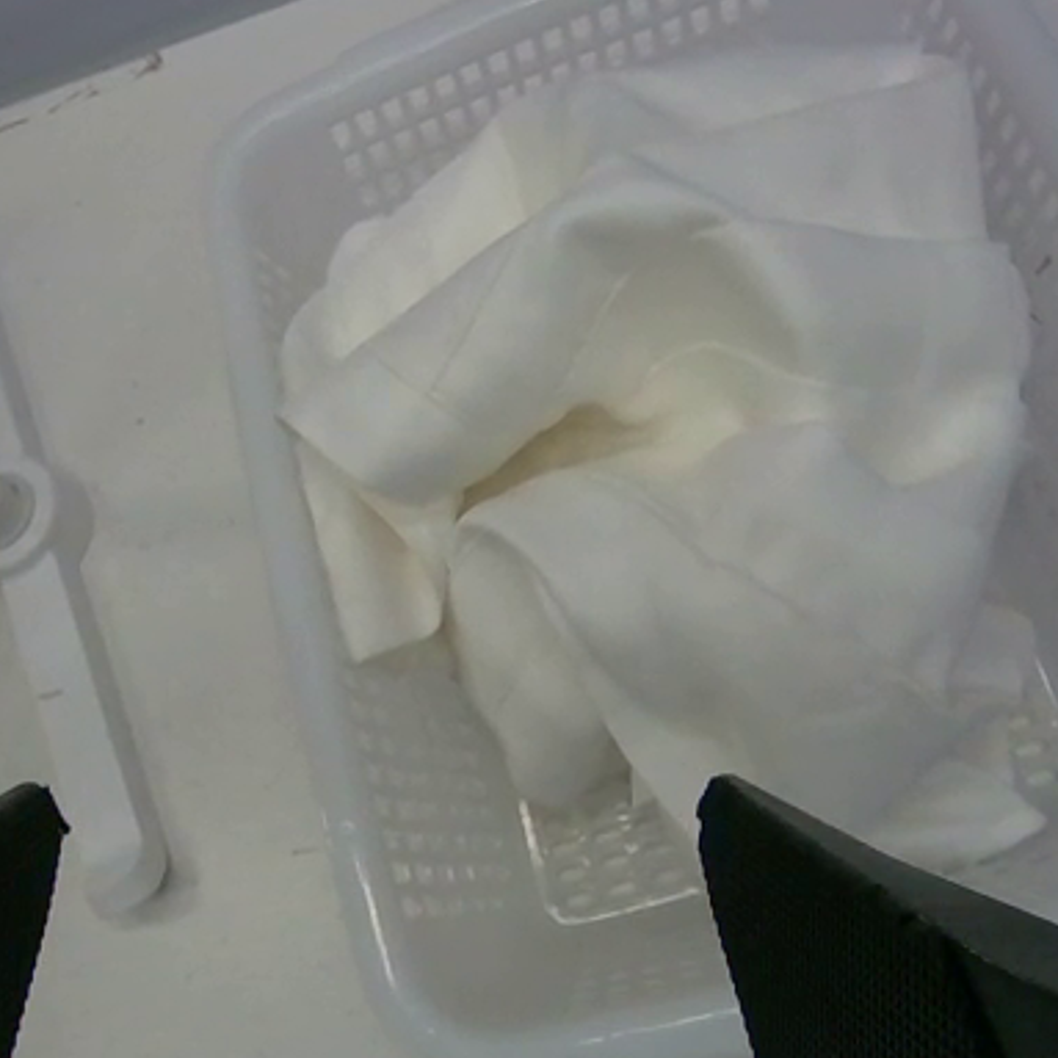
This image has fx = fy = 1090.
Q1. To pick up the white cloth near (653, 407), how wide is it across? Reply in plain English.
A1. The white cloth near (653, 407) measures 20.0 cm across.

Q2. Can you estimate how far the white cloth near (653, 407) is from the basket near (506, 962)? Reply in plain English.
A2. The distance separating the basket near (506, 962) and the white cloth near (653, 407) is roughly 17.8 cm.

